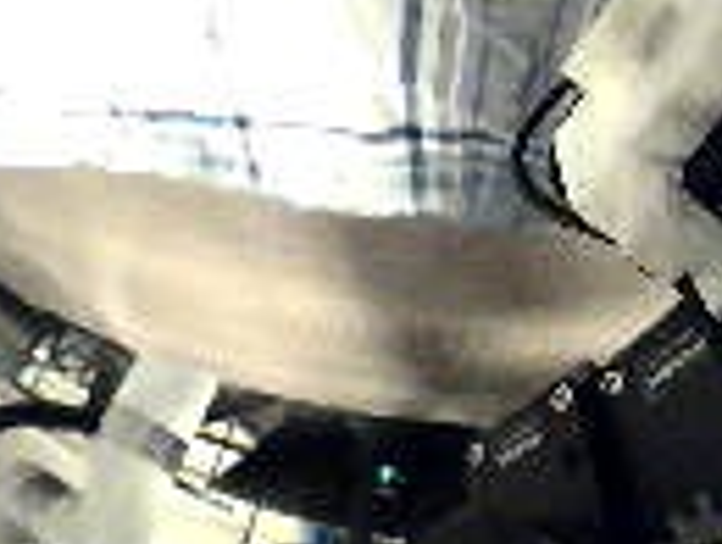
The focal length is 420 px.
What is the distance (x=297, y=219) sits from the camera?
168 mm

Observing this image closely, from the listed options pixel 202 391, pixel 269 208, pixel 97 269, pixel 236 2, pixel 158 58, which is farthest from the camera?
pixel 202 391

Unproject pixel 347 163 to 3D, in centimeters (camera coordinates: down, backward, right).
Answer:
(-3.5, -13.7, -0.5)

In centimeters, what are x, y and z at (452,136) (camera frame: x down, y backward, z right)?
(-4.0, -11.9, 2.7)

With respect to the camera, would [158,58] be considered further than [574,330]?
No

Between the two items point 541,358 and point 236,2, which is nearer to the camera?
point 236,2

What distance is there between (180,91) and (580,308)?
0.587ft

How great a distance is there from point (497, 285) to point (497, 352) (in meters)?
0.057

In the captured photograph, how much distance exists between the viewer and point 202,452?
423.5cm

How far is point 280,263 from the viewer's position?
7.70 inches

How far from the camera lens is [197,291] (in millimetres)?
243

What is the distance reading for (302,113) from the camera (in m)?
0.124

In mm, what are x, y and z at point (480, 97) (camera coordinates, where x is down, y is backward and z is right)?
(-47, -106, 33)

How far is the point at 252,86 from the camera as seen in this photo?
12.1cm

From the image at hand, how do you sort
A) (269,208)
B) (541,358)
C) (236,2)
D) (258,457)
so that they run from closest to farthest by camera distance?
(236,2) → (269,208) → (541,358) → (258,457)

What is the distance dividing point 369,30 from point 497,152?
5.4 cm

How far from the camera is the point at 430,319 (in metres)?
0.201

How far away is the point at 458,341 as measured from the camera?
0.694 ft

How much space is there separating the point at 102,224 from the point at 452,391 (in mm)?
221

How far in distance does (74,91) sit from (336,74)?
0.395ft

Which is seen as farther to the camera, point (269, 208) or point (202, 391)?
point (202, 391)

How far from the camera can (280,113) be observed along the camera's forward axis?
12.7 centimetres

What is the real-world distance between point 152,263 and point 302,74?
0.548 ft
